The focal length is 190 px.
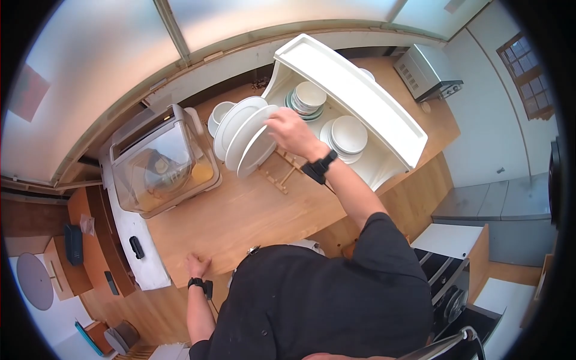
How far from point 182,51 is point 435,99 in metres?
1.465

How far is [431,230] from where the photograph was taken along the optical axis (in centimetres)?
149.0

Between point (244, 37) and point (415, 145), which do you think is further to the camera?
point (415, 145)

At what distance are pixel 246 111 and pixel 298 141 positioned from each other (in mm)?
242

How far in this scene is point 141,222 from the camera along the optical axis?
2.141 feet

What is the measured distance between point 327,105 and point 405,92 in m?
0.578

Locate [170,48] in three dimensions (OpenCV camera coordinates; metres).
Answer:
(-0.389, -0.468, 0.428)

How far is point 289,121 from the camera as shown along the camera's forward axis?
0.408 m

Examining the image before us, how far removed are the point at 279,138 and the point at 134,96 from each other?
19.19 inches

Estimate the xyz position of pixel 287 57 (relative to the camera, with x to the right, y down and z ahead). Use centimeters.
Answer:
(1.8, -38.9, 48.1)

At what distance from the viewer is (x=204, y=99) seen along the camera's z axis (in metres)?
0.696

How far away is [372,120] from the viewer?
481mm

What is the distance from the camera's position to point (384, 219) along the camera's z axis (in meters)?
0.339

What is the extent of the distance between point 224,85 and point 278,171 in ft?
1.445

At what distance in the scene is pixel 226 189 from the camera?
0.683 meters

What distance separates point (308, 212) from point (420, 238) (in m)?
1.516

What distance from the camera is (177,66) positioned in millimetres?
405

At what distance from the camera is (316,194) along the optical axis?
717 mm

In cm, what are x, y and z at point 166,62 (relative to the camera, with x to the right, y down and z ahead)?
(-39.8, -41.4, 44.4)
